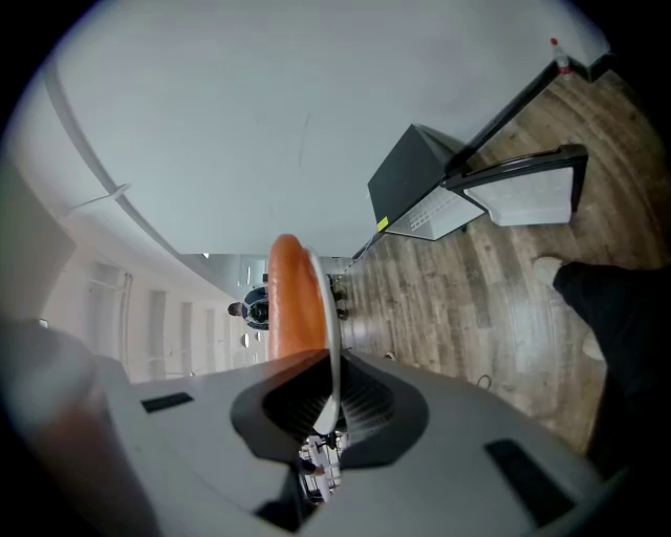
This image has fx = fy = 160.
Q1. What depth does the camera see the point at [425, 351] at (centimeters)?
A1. 96.7

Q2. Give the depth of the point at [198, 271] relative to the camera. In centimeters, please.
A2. 173.4

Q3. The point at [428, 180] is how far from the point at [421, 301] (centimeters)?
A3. 83.7

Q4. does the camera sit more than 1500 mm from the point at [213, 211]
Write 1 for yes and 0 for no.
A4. 0

